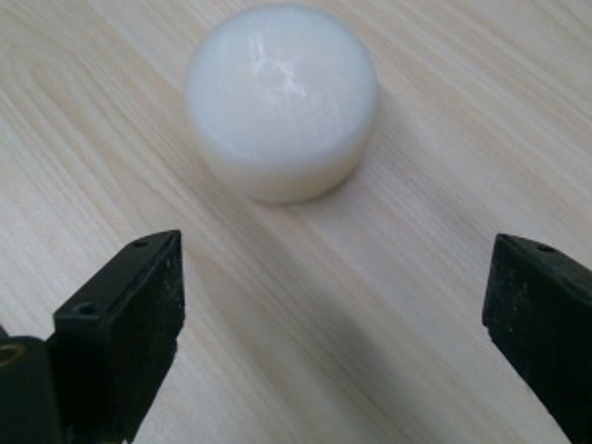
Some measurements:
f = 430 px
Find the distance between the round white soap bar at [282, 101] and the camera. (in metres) ~0.133m.
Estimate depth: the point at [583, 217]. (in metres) ~0.165m.
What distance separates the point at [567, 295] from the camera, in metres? ~0.073m.
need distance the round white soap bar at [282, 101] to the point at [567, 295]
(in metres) ~0.093m.
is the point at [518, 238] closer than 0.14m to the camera Yes.
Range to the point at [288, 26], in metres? ~0.139m.
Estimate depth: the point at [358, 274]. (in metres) ~0.159m.
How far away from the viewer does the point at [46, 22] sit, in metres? ~0.181m.
